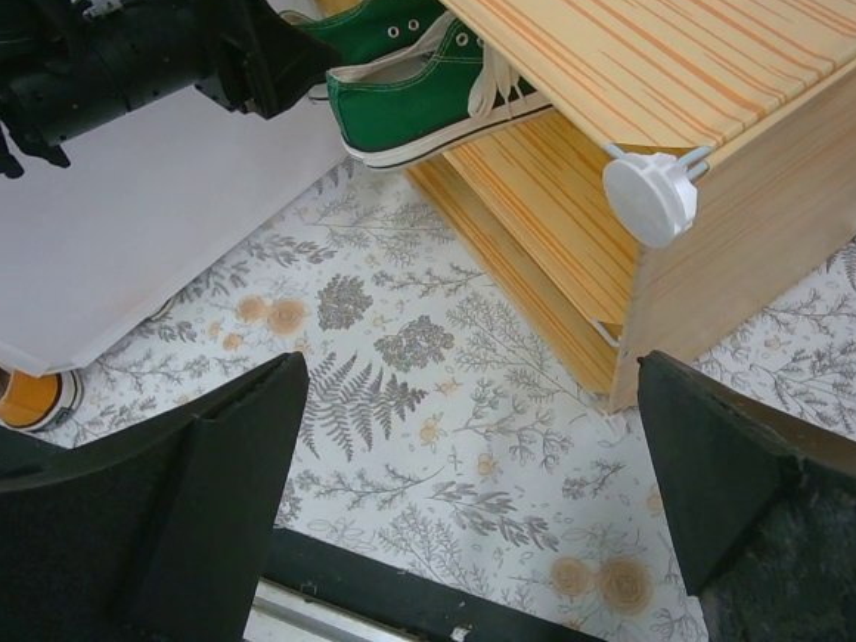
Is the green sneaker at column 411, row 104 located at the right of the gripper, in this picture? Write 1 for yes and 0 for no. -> 0
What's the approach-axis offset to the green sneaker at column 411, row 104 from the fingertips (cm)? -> 28.8 centimetres.
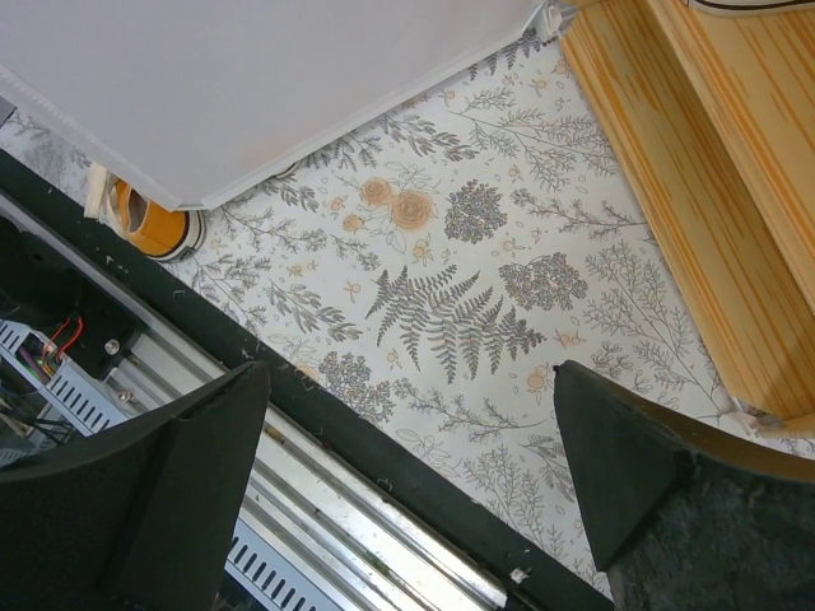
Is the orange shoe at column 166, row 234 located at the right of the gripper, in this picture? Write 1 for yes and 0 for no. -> 0
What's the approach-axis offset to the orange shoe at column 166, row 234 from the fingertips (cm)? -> 26.7 centimetres.
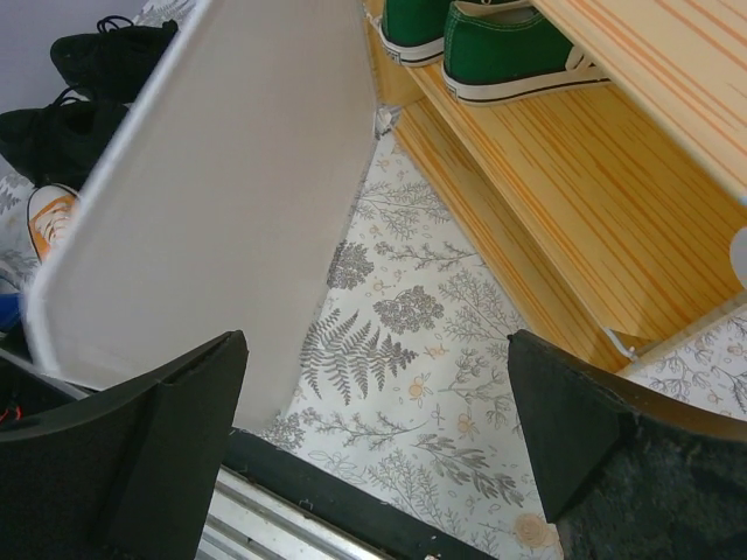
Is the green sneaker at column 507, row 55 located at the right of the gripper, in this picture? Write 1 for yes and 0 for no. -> 1
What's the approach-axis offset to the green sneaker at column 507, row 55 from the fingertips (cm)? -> 29.0 centimetres.
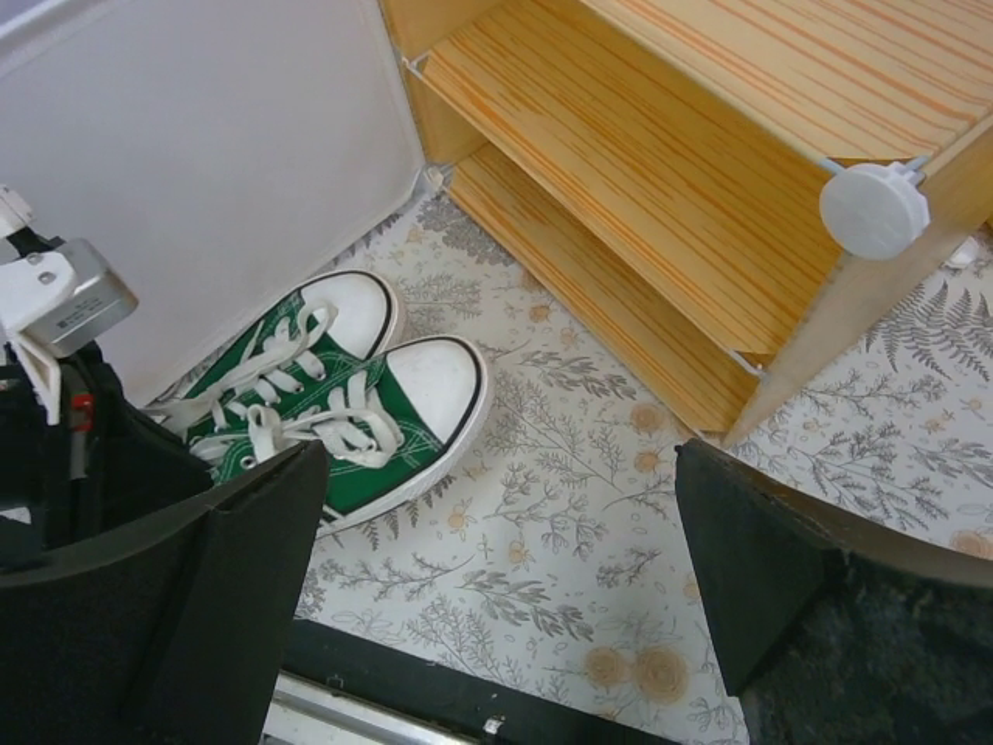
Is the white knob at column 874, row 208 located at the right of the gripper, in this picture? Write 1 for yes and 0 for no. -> 1
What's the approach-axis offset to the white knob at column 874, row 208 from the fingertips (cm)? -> 9.9 centimetres.
